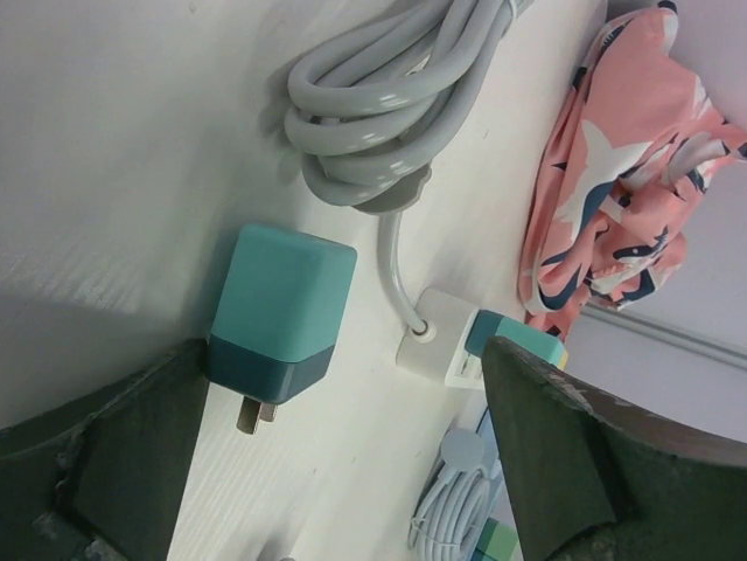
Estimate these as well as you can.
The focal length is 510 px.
[request] Does the teal plug at pixel (x=285, y=292) sit on the left-hand side of the gripper in this picture?
[reply] yes
[request] From this vantage point, how far off is the teal plug at pixel (x=285, y=292)? Measure in millimetres.
[reply] 138 mm
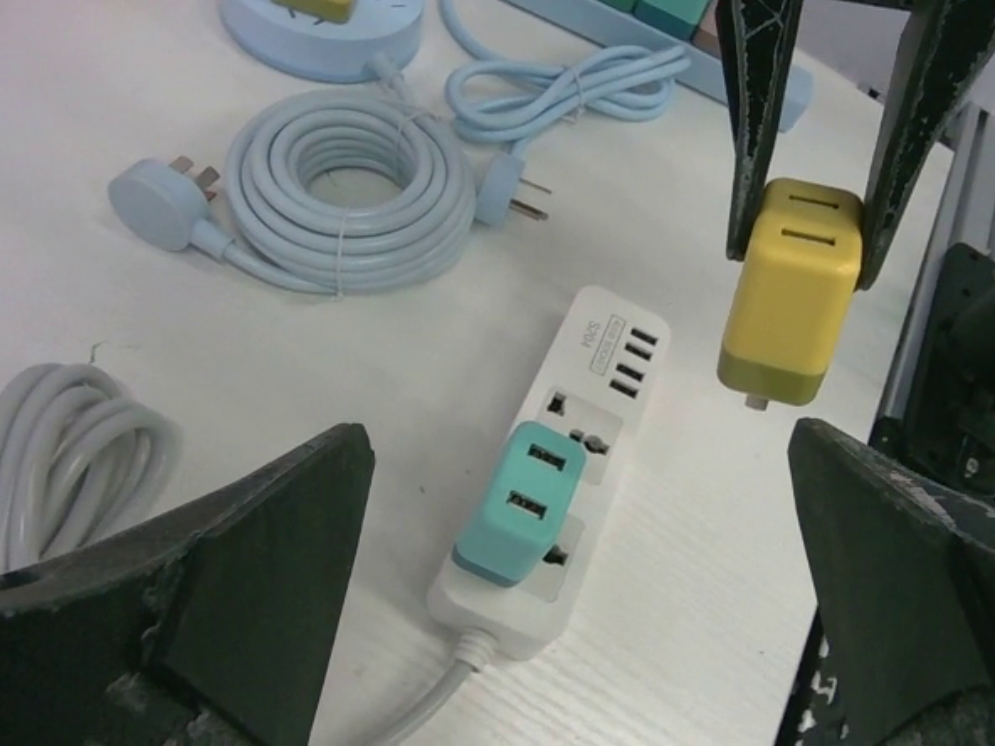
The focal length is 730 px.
[request] Does the yellow plug at pixel (x=802, y=251) sit on the left-hand side of the gripper in this picture?
[reply] no
[request] From this vantage point, how far off is the yellow plug at pixel (x=802, y=251)? Measure in millimetres.
[reply] 164 mm
